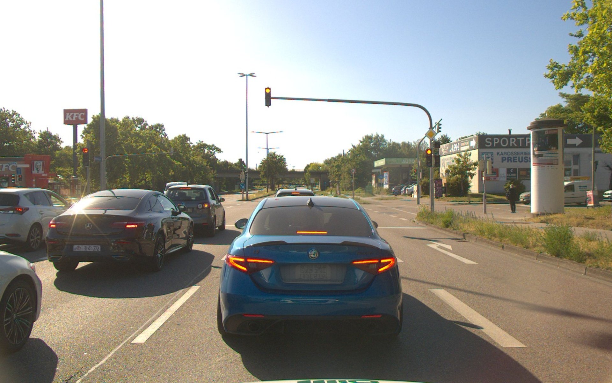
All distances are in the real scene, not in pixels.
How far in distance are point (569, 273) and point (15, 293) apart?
927 centimetres

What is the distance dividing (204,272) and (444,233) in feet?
37.4

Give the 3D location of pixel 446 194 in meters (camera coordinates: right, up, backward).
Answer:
(14.69, -0.64, -55.81)

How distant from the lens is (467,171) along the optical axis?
176 feet

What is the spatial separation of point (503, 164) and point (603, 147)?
4043 centimetres

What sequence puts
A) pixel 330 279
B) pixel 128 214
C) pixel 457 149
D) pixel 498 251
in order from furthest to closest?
pixel 457 149, pixel 498 251, pixel 128 214, pixel 330 279

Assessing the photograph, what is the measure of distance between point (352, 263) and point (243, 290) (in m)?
1.00

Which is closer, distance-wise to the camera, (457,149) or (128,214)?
(128,214)

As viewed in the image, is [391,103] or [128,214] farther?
[391,103]

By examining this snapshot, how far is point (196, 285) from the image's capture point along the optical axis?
26.5ft

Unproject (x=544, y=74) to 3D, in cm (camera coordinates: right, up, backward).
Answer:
(1170, 545, -2580)

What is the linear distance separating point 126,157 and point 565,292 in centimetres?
6949

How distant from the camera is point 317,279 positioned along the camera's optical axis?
15.0ft

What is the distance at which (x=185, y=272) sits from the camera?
30.5ft

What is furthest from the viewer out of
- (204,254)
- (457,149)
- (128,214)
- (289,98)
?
(457,149)

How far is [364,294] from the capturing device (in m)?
4.56

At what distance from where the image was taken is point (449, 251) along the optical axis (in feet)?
42.8

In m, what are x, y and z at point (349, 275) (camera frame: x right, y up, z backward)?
(0.34, -0.74, -4.59)

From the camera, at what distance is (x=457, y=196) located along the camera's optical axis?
176 feet

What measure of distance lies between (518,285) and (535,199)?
52.0 ft

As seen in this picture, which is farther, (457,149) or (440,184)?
(457,149)

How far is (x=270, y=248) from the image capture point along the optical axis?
4.60 metres

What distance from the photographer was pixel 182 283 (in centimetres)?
825
